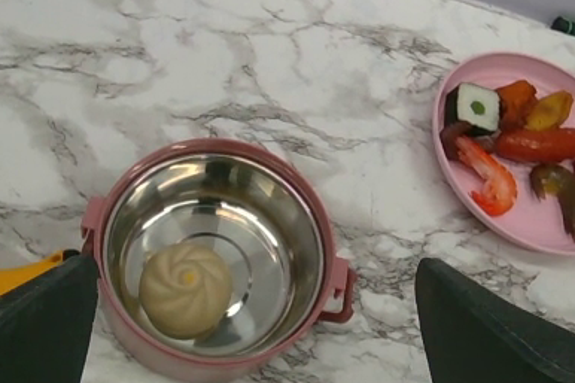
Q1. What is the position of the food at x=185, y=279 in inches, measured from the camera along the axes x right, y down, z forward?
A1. [-2.3, 2.0, 14.1]

